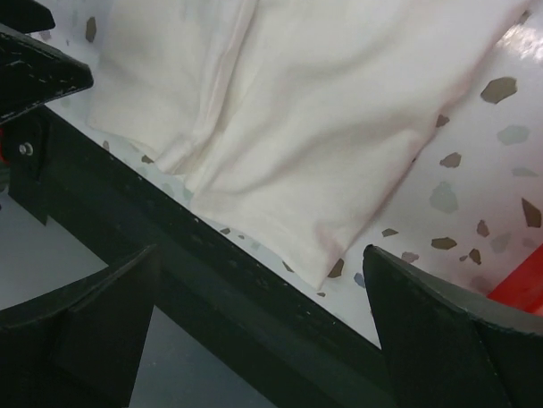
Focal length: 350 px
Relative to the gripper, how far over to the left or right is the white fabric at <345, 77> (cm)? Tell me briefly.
Just about 5.0 cm right.
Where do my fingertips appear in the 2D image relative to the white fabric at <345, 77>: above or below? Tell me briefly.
The fingertips appear below the white fabric at <345, 77> in the 2D image.
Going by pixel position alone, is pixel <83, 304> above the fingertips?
No.
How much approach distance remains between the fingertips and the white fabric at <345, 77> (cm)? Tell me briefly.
The white fabric at <345, 77>: 11.7 cm.
